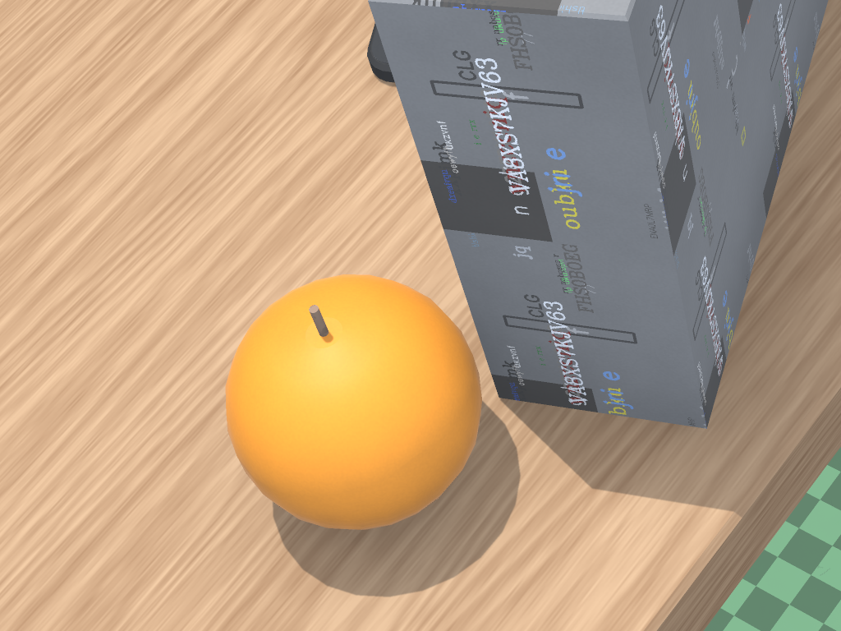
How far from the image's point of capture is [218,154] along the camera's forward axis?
2.139 feet

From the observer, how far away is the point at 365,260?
61.2 cm

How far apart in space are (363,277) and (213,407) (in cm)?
7.9

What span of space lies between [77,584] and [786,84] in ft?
0.81

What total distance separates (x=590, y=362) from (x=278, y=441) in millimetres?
87

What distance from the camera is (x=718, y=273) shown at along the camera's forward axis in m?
0.54

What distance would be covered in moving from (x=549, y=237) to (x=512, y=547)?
0.297ft

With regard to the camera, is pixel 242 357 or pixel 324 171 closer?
pixel 242 357

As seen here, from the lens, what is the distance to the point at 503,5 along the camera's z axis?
43.8 centimetres

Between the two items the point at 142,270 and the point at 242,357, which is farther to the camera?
the point at 142,270

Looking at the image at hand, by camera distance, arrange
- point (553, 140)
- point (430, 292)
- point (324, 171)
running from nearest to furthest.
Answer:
1. point (553, 140)
2. point (430, 292)
3. point (324, 171)

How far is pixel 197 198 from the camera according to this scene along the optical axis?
0.64 meters

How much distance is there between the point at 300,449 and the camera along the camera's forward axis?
0.51 m

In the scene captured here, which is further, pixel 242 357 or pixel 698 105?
pixel 242 357

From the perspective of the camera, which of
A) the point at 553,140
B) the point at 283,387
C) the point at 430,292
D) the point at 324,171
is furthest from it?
the point at 324,171

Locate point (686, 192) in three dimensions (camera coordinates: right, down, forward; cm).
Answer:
(6.4, -3.0, 49.4)

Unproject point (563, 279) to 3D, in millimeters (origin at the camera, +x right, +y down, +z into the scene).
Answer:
(36, -9, 513)

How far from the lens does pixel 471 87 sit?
1.516 ft

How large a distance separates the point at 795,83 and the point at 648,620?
0.18 m

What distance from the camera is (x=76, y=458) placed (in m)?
0.59

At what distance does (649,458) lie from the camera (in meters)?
0.55

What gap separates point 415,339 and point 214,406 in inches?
3.78

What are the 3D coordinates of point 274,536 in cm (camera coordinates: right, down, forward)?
(-4.0, 6.1, 56.0)
